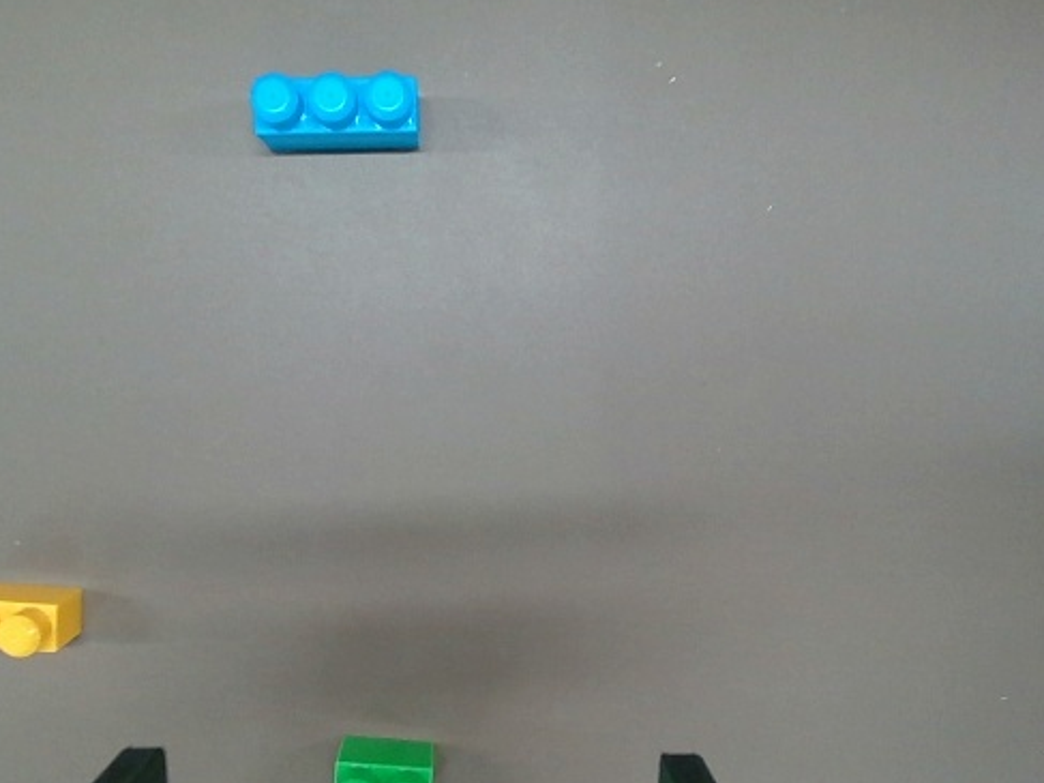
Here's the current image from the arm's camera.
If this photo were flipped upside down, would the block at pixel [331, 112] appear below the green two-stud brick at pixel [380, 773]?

yes

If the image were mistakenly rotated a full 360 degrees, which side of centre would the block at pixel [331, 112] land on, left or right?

left

